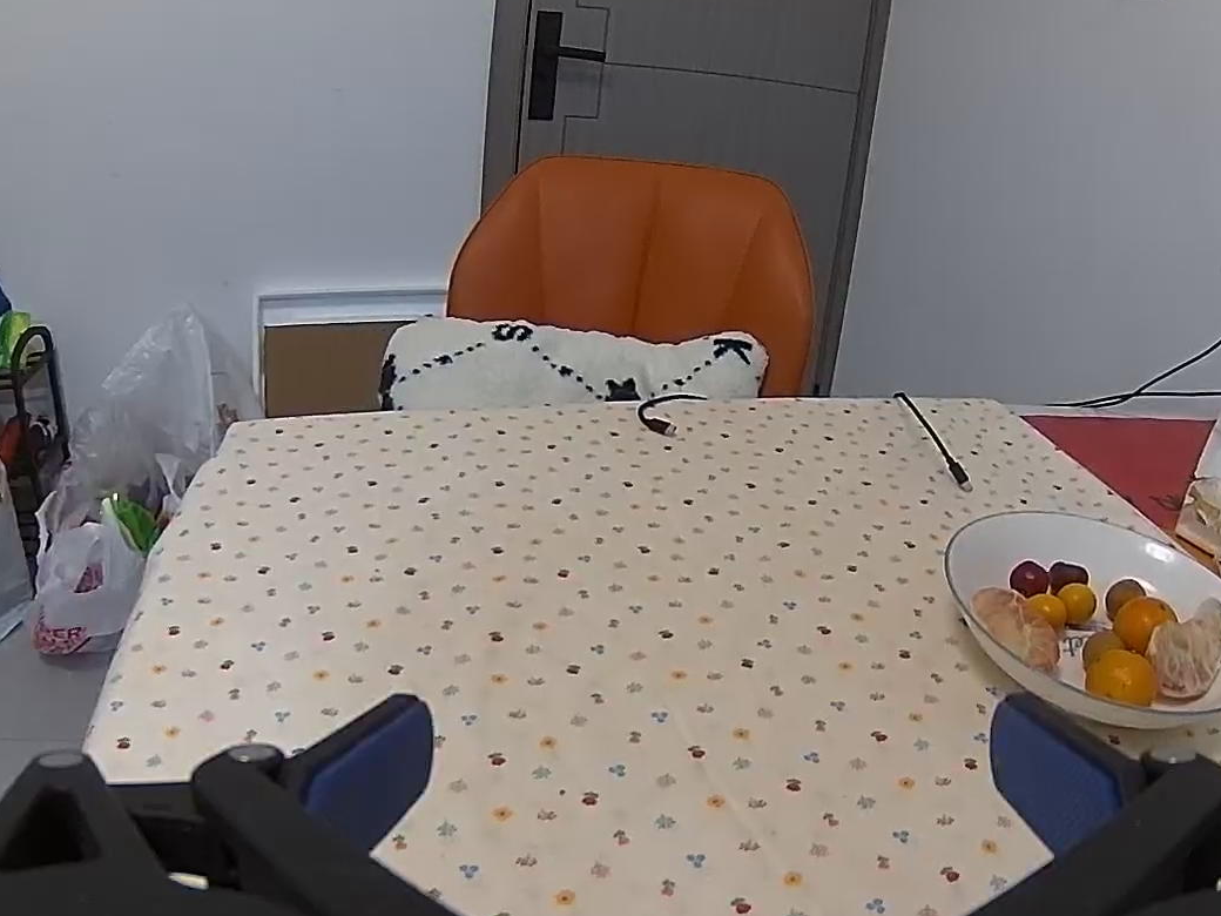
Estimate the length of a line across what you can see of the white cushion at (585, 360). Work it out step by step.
Physical size ≈ 47.9 cm
Endpoints: (383, 364), (768, 357)
Size in pixels = √((768 - 383)² + (364 - 357)²) = 385 px
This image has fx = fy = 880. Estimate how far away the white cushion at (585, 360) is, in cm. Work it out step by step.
Depth = focal length × physical size / size in pixels = 880 × 47.9 / 385 = 109.5 cm
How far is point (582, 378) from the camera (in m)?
1.050
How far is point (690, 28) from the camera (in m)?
1.715
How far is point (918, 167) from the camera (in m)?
1.778
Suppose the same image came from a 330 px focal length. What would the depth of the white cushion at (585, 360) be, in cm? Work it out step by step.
Depth = focal length × physical size / size in pixels = 330 × 47.9 / 385 = 41.1 cm
